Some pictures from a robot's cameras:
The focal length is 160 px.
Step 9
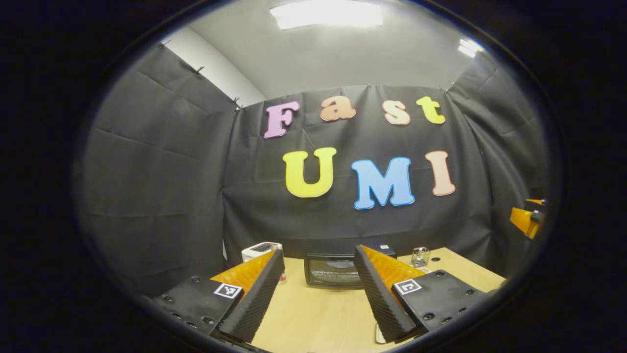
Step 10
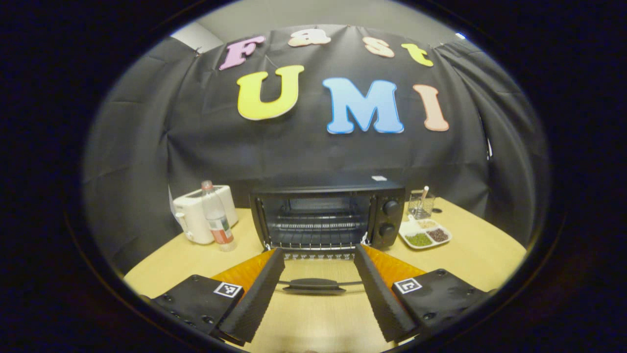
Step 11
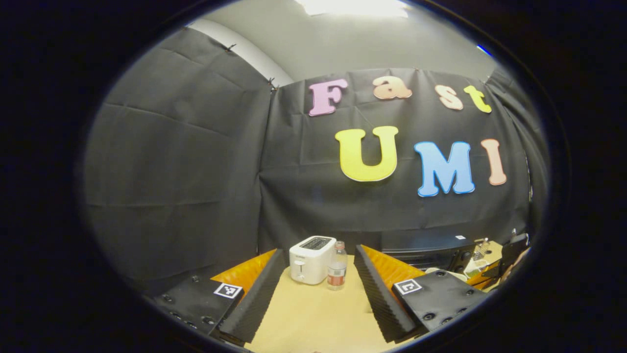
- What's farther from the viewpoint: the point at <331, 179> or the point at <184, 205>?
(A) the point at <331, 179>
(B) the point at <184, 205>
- A
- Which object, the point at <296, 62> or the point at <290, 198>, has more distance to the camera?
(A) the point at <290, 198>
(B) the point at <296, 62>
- B
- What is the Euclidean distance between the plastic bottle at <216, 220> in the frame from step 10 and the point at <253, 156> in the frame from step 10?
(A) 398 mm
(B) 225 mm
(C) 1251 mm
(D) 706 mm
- A
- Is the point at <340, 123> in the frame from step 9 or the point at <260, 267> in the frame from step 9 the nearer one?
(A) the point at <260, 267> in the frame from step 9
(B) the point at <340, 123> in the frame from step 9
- A
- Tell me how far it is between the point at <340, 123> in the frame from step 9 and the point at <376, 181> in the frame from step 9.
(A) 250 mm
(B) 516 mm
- B
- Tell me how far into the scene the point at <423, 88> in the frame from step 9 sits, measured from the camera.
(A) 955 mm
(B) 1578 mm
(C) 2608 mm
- A
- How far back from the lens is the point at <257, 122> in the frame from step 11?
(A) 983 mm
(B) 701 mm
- A
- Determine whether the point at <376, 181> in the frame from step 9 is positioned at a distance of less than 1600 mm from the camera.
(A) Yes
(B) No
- A
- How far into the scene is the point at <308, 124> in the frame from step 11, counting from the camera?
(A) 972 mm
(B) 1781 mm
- A
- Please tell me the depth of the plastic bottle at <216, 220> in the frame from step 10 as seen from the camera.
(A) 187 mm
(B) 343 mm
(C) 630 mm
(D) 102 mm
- B
